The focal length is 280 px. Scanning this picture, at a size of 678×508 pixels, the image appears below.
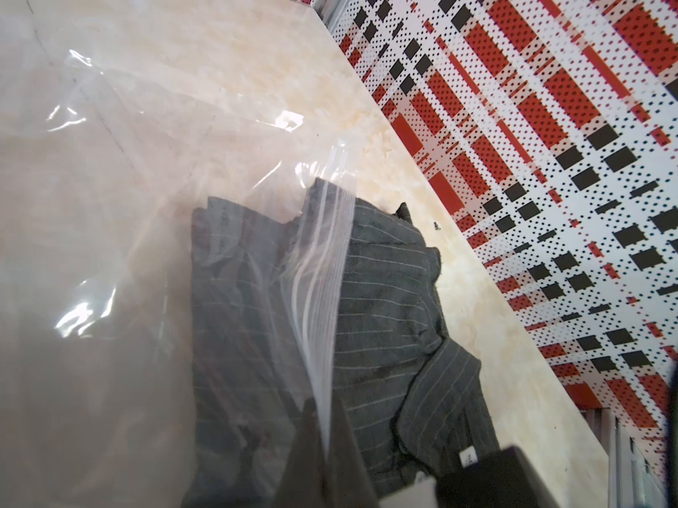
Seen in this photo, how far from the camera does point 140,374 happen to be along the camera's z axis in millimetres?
132

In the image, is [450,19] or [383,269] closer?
[383,269]

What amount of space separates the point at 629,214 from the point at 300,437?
458 mm

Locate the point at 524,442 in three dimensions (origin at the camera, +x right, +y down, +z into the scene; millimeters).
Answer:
(175, 168, 286)

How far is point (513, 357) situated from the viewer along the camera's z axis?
34.0 cm

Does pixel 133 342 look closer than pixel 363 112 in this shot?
Yes

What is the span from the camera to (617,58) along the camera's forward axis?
1.064ft

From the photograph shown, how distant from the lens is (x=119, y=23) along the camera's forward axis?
20.9 centimetres

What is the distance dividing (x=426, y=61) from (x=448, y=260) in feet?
0.971

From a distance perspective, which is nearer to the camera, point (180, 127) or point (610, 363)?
point (180, 127)

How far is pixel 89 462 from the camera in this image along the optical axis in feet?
0.365

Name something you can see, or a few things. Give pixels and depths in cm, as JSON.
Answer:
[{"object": "shirt", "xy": [394, 285], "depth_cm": 23.9}]

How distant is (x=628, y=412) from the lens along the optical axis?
418 millimetres

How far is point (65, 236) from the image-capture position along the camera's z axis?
136mm

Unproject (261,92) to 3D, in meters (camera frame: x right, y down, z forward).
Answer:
(-0.077, -0.150, 0.275)

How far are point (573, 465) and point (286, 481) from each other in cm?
39.6

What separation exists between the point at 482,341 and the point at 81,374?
0.333 metres

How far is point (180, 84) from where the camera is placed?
22.0 cm
